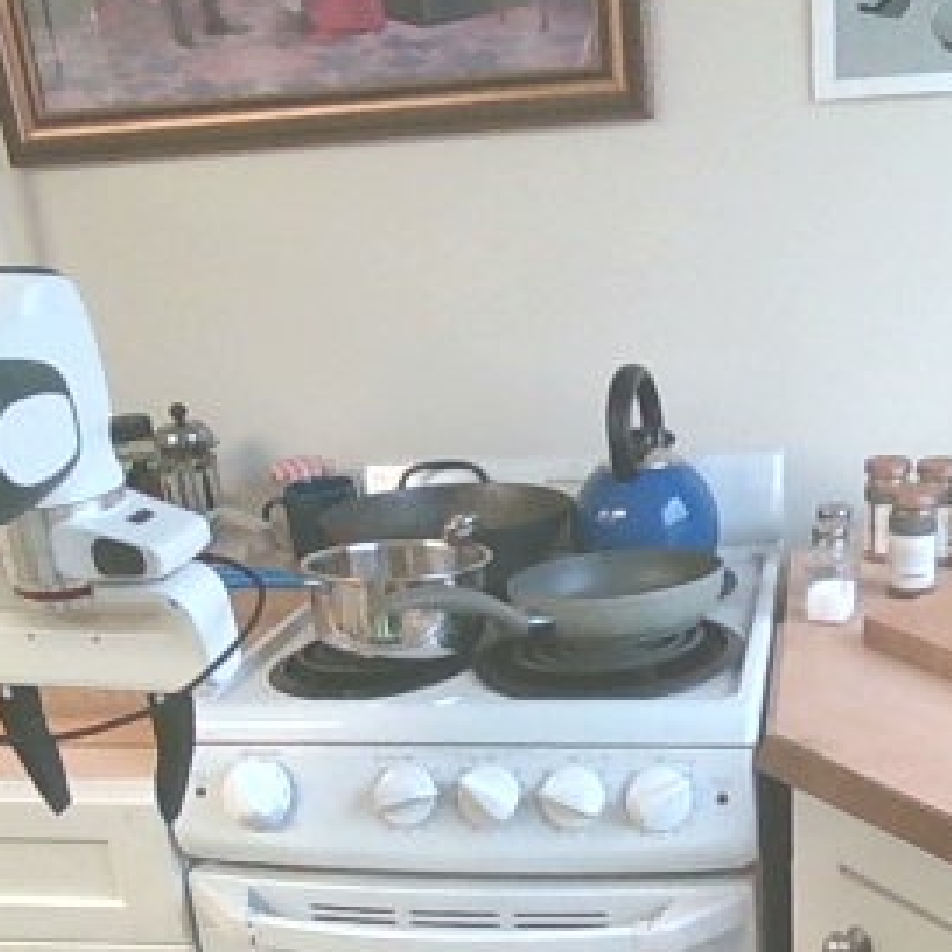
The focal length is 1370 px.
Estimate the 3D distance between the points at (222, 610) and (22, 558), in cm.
11.7
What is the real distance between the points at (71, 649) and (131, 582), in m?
0.076
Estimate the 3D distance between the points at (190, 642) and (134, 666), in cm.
4.9
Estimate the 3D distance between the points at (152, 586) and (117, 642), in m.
0.056
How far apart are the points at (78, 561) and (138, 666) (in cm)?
7.8
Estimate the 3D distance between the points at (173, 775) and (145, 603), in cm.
12.3
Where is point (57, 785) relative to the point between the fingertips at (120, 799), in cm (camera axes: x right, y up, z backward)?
-4.2, 0.9, 0.1
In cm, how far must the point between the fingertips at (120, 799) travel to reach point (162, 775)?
5.3
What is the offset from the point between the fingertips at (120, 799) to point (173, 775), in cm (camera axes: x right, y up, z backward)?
4.5, 1.9, 3.4
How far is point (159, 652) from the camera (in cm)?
83.9
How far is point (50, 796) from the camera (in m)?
0.917
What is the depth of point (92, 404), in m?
0.797
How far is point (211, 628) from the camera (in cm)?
83.3
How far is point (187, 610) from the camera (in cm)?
81.5
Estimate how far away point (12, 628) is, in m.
0.858
